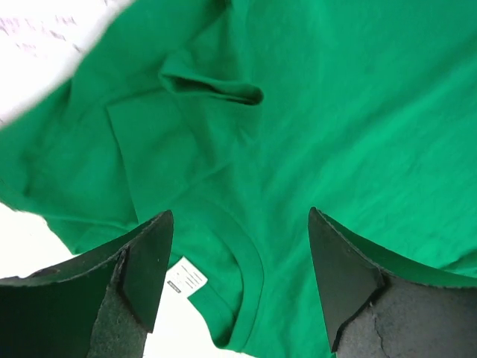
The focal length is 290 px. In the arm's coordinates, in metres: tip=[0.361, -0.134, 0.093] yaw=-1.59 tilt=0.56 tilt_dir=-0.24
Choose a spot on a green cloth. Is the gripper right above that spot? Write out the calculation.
Green cloth: pixel (235, 115)
Going straight down, the gripper lands at: (226, 172)
Gap right in the image ≈ 0.007 m
Gap up in the image ≈ 0.043 m
Image right, in the arm's axes = (cos(yaw), sin(yaw)) = (cos(-1.59), sin(-1.59)) = (-0.019, -1.000)
Image up, in the arm's axes = (-sin(yaw), cos(yaw)) = (1.000, -0.019)
Move = gap right × image right + gap up × image up = 0.007 × (-0.019, -1.000) + 0.043 × (1.000, -0.019) = (0.043, -0.008) m
New position = tip + move = (0.361, -0.134) + (0.043, -0.008) = (0.404, -0.142) m
Distance to move = √(0.043² + (-0.008)²) = 0.044 m
Lined up (within 0.02 m)? 0.044 ≥ 0.02, so no
